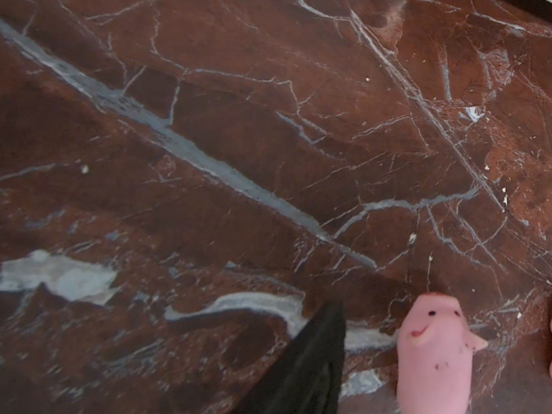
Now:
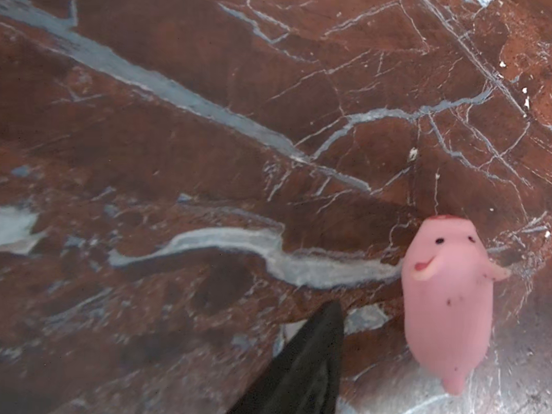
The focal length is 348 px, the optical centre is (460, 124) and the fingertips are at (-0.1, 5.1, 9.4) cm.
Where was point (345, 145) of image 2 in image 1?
[359, 228]
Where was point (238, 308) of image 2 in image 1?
[260, 365]
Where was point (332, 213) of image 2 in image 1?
[344, 285]
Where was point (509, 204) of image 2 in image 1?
[488, 286]
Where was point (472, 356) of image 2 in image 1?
out of view
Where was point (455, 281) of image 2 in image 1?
[442, 348]
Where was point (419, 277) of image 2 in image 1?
[414, 343]
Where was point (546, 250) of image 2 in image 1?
[518, 330]
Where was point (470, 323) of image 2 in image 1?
[453, 387]
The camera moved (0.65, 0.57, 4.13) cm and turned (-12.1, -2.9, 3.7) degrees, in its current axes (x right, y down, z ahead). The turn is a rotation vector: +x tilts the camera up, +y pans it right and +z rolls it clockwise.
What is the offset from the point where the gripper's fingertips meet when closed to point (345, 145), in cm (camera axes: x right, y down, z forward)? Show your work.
In image 1: (359, 228)
Lens distortion: small
Without the rotation = (359, 228) rotated by (12.1, 2.9, -3.7) degrees = (386, 156)
Shift in x = 386 − 345 = 41 px
Pixels from centre = 386 − 460 = -74 px
Depth = (focal length × move right − pixels from centre × move ahead) ÷ shift = (348 × 0.65 − (-74) × 4.13) ÷ 41 = (226.2 − (-305.62)) ÷ 41 = 531.82 ÷ 41 = 13.0 cm
Right of the camera = (x − centre x) × depth ÷ focal length = (345 − 460) × 13.0 ÷ 348 = -4.3 cm
Down from the camera = (y − centre y) × depth ÷ focal length = (145 − 124) × 13.0 ÷ 348 = 0.8 cm
Offset = (right, down, depth) − fingertips = (-4.3, 0.8, 13.0) − (-0.1, 5.1, 9.4) = (-4.2, -4.3, 3.6) cm
Between the fingers? no
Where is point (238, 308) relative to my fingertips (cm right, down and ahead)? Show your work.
In image 1: (260, 365)
Lens distortion: small
Without the rotation = (260, 365) rotated by (12.1, 2.9, -3.7) degrees = (315, 274)
Shift in x = 315 − 238 = 77 px
Pixels from centre = 315 − 460 = -145 px
Depth = (focal length × move right − pixels from centre × move ahead) ÷ shift = (348 × 0.65 − (-145) × 4.13) ÷ 77 = (226.2 − (-598.85)) ÷ 77 = 825.05 ÷ 77 = 10.7 cm
Right of the camera ≈ -6.9 cm
Down from the camera ≈ 5.3 cm
Offset = (right, down, depth) − fingertips = (-6.9, 5.3, 10.7) − (-0.1, 5.1, 9.4) = (-6.8, 0.2, 1.3) cm
Between the fingers? no
